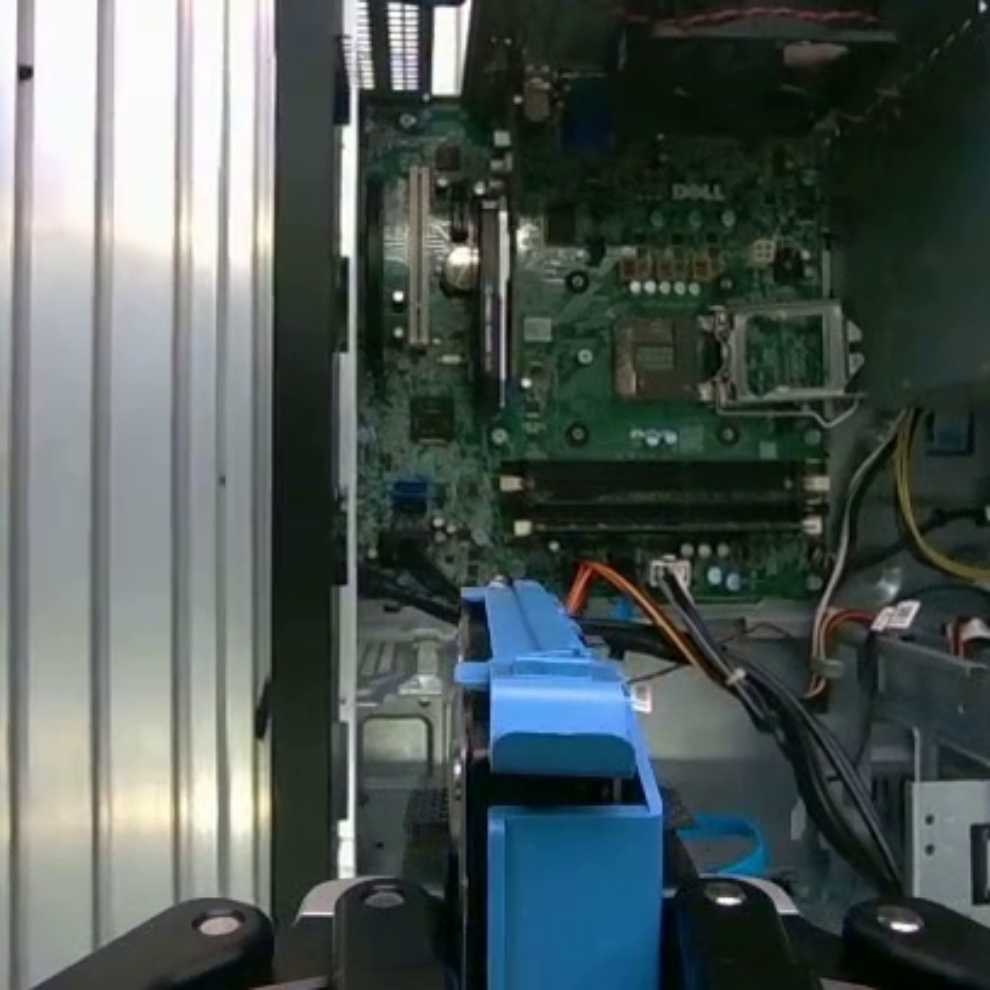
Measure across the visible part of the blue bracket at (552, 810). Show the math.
Physical span ≈ 2.1 cm
Edge pixels: (488, 816), (658, 801)
Apparent span = sqrt((658 - 488)^2 + (816 - 801)^2) = 171 px
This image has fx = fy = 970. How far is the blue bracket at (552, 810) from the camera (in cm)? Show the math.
Depth = focal length * physical span / apparent span = 970 * 2.1 / 171 = 11.9 cm
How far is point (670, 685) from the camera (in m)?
0.491
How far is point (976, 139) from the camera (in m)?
0.362
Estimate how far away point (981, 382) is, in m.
0.367
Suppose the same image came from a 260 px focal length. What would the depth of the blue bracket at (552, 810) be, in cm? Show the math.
Depth = focal length * physical span / apparent span = 260 * 2.1 / 171 = 3.2 cm
